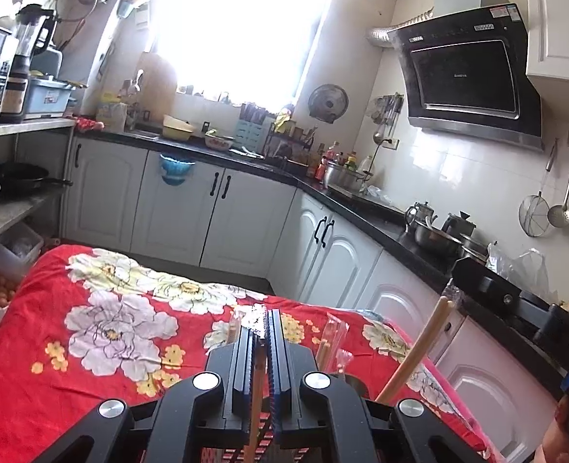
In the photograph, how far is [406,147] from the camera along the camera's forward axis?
1.724 metres

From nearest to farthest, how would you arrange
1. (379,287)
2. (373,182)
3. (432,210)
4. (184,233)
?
(379,287)
(432,210)
(184,233)
(373,182)

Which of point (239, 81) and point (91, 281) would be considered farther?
point (239, 81)

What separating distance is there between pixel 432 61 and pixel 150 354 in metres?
1.656

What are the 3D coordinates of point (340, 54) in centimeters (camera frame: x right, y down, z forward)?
(45.7, -136.5, 201.2)

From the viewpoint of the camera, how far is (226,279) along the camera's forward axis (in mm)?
1717

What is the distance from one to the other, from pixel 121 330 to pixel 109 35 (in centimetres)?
190.4

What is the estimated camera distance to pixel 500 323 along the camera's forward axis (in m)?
0.486

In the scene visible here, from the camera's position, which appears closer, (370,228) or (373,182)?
(370,228)

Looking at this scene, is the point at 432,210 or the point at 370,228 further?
the point at 432,210

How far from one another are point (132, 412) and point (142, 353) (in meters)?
0.334

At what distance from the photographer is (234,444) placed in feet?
0.203

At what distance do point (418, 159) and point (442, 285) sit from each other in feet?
3.814

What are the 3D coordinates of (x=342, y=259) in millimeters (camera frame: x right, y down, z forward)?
(226, 104, 1146)

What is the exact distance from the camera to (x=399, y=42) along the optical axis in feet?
4.456

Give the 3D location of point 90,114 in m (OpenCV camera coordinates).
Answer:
(-1.227, -0.788, 1.545)

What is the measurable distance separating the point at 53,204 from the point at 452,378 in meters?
1.813

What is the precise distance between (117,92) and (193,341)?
1.920m

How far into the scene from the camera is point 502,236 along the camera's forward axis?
3.340 ft

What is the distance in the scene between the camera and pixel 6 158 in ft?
3.374

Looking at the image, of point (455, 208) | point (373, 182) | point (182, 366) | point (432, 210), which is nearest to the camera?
point (182, 366)

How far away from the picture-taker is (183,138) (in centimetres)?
171.3

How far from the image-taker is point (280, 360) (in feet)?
0.278
